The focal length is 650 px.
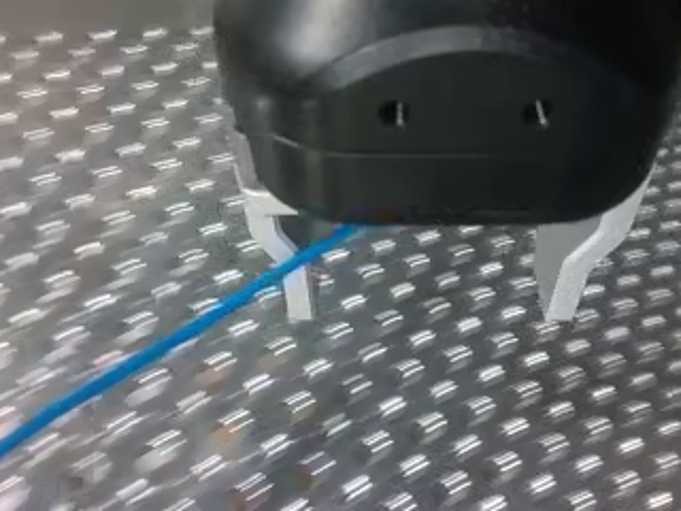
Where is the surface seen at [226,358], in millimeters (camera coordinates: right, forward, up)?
(-36, 209, -33)

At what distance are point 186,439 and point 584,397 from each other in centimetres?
14.0

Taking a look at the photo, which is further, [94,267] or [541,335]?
[541,335]

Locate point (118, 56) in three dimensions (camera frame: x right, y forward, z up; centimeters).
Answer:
(-8.8, 26.8, 7.9)

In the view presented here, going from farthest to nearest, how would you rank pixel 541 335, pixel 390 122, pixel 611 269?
pixel 611 269
pixel 541 335
pixel 390 122

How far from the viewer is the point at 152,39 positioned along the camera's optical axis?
10.92 inches

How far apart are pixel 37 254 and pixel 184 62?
104 millimetres

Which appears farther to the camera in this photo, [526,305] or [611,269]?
[611,269]

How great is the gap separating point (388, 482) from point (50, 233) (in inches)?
5.34

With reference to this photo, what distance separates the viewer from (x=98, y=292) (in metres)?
0.21

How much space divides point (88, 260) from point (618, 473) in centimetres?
19.3

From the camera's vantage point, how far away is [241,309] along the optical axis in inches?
8.63

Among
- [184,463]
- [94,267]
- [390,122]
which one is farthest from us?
[94,267]

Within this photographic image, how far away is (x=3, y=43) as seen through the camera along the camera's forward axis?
0.26 metres

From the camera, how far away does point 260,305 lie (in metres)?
0.22

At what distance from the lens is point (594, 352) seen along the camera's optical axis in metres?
0.24

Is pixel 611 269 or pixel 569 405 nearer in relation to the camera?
pixel 569 405

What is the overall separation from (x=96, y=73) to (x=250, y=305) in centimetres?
11.5

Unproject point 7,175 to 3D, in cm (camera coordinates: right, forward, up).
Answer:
(-11.2, 22.7, 2.7)

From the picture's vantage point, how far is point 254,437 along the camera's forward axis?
0.647ft

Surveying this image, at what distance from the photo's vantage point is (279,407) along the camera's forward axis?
204mm

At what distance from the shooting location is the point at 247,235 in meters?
0.23

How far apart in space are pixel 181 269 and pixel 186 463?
0.07 metres
